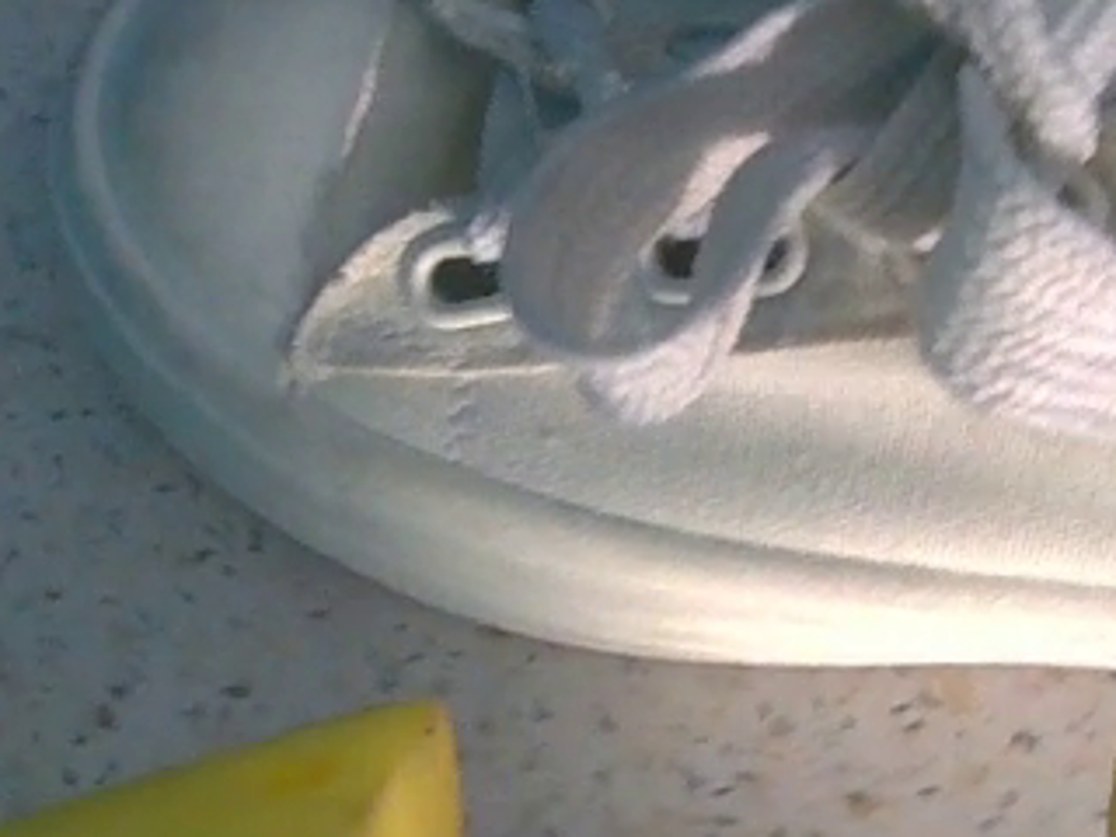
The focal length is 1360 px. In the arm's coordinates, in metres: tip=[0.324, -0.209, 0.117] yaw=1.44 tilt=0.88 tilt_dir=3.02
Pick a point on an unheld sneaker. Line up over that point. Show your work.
Unheld sneaker: pixel (800, 486)
Going straight down, the gripper lands at: (790, 834)
Gap right in the image ≈ 0.001 m
Gap up in the image ≈ 0.037 m
Image right, in the arm's axes = (cos(yaw), sin(yaw)) = (cos(1.44), sin(1.44)) = (0.130, 0.991)
Image up, in the arm's axes = (-sin(yaw), cos(yaw)) = (-0.991, 0.130)
Move = gap right × image right + gap up × image up = 0.001 × (0.130, 0.991) + 0.037 × (-0.991, 0.130) = (-0.037, 0.006) m
New position = tip + move = (0.324, -0.209) + (-0.037, 0.006) = (0.287, -0.203) m
Distance to move = √((-0.037)² + 0.006²) = 0.037 m
Lined up before moving (within 0.02 m)? 0.037 ≥ 0.02, so no
